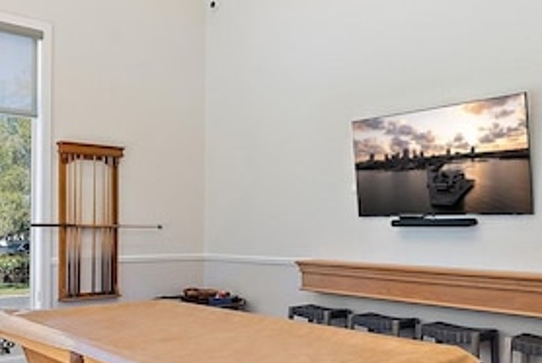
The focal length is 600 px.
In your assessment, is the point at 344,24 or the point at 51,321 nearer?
the point at 51,321

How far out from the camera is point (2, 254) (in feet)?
16.9

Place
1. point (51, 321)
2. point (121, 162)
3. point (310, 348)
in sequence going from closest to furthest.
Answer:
1. point (310, 348)
2. point (51, 321)
3. point (121, 162)

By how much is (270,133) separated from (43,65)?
86.2 inches

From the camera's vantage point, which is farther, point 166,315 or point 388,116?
point 388,116

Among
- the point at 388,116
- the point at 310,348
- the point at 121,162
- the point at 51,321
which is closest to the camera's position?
the point at 310,348

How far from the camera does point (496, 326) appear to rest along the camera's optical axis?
14.0ft

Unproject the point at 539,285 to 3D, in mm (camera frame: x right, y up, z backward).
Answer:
(1628, -652, -3825)

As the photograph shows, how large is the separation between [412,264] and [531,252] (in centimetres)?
86

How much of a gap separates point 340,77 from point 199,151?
1912mm

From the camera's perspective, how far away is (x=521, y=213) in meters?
4.16

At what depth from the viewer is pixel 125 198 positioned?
19.4 feet

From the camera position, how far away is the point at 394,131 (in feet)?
15.9

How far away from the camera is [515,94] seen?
4.21 metres

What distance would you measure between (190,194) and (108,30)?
6.06ft

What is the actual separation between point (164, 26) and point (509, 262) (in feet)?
13.4

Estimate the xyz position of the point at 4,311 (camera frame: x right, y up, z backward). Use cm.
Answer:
(-155, -75, -333)

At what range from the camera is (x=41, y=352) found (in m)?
2.93

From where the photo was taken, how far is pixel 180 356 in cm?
232

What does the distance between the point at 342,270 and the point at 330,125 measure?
129 cm

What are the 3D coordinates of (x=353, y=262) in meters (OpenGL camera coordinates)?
(0.66, -0.67, -4.99)

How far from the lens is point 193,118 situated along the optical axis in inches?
257

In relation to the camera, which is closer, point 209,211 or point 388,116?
point 388,116
